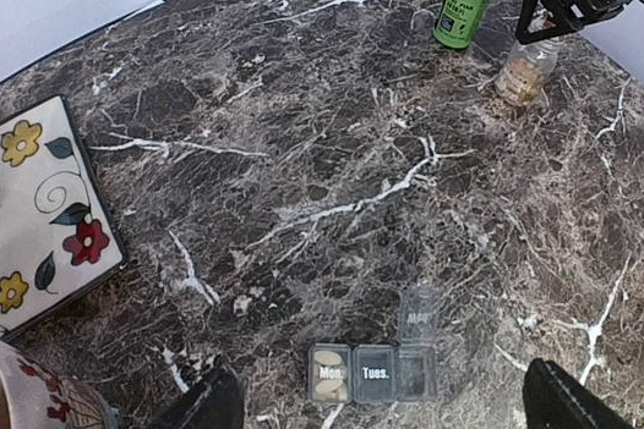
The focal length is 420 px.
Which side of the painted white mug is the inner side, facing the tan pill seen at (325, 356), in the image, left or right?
Right.
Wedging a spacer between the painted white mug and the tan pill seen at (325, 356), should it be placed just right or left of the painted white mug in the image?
Right.
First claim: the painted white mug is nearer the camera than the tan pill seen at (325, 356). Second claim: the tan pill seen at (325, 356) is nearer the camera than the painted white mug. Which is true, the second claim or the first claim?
The first claim.
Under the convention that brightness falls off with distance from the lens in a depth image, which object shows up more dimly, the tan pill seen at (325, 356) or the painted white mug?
The tan pill.
